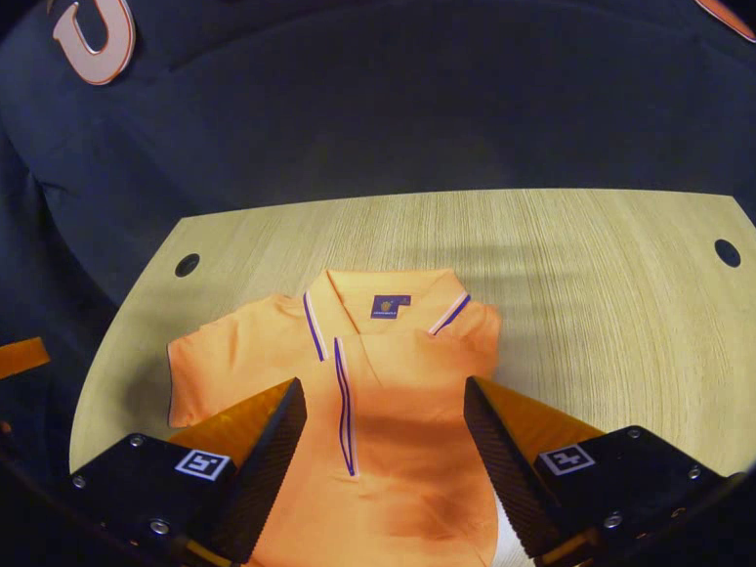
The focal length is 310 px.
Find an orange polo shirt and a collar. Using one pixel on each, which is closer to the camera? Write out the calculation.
Orange polo shirt: pixel (371, 321), depth ≈ 30.9 cm
Collar: pixel (341, 291), depth ≈ 34.1 cm
Compare the depths: 30.9 < 34.1
Closer: orange polo shirt
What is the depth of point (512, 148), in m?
0.341
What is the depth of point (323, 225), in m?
0.442
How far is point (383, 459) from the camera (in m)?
0.201
